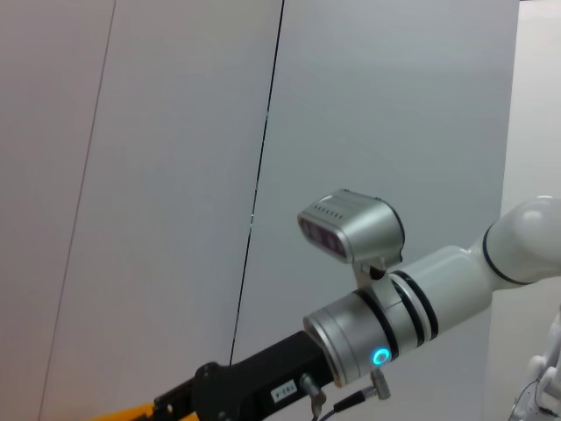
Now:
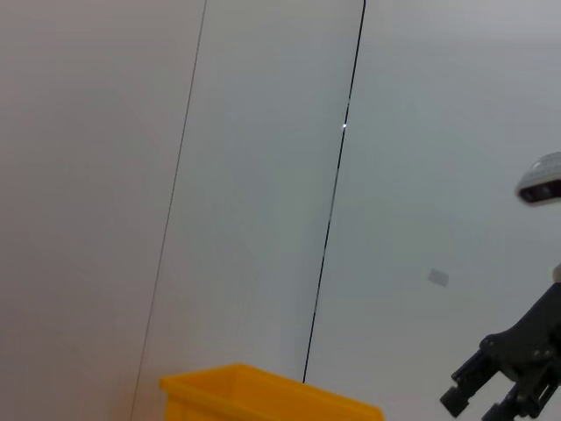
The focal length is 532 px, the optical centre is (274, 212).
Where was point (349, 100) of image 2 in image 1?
[267, 113]
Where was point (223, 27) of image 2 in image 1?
[131, 39]
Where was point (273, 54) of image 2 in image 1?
[186, 68]
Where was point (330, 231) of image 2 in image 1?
[250, 246]
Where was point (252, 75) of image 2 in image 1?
[165, 89]
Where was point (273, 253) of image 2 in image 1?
[190, 272]
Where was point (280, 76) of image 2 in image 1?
[194, 90]
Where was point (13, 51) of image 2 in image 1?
out of view
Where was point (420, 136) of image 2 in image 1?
[336, 151]
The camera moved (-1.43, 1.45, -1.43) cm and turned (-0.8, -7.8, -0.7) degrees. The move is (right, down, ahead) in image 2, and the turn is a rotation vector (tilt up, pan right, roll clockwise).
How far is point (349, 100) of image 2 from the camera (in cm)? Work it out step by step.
In image 1: (267, 113)
Lens distortion: small
Corrected for the turn = (267, 113) rotated by (0.8, 7.8, 0.7) degrees = (341, 105)
Disparity in x = 341 − 349 = -8 px, too small to triangulate
Depth by eye ≈ 97.5 cm
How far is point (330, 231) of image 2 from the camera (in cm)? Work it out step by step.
In image 1: (250, 246)
Lens distortion: small
Corrected for the turn = (250, 246) rotated by (0.8, 7.8, 0.7) degrees = (322, 239)
Disparity in x = 322 − 330 = -8 px, too small to triangulate
Depth by eye ≈ 95.2 cm
